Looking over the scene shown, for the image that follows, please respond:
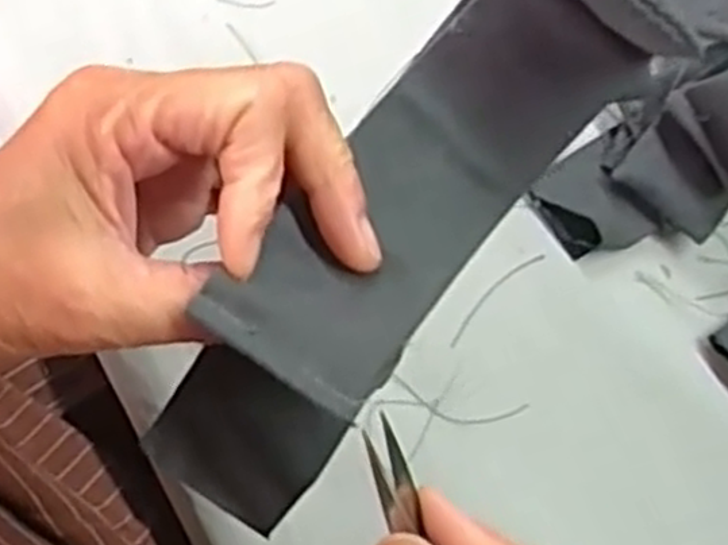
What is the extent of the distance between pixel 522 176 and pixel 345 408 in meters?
0.09

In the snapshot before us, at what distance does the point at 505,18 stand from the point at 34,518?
263 mm

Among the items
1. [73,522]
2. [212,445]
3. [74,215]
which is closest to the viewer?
[74,215]

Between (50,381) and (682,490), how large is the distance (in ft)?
0.91

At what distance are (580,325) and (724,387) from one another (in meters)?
0.06

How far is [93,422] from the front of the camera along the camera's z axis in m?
0.45

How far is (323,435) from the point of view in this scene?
0.26m

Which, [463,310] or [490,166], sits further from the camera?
[463,310]

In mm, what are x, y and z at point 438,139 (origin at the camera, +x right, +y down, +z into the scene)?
(19, -36, 273)

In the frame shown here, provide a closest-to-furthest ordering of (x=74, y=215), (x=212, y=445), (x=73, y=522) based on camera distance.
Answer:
1. (x=74, y=215)
2. (x=212, y=445)
3. (x=73, y=522)

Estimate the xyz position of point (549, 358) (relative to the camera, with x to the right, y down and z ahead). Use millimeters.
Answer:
(73, 35, 417)

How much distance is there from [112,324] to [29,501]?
196 mm

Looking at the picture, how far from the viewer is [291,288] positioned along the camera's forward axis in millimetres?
238

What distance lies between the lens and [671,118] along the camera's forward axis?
41.8 centimetres

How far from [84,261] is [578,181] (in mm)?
253

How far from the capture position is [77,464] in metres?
0.43

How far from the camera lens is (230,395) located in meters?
0.27

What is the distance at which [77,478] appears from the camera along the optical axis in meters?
0.42

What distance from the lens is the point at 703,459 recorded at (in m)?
0.41

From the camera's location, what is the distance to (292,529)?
0.38m

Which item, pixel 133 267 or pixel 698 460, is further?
pixel 698 460

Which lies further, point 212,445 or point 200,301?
point 212,445

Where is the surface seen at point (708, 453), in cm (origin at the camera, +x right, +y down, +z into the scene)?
(13.2, 7.2, 41.4)
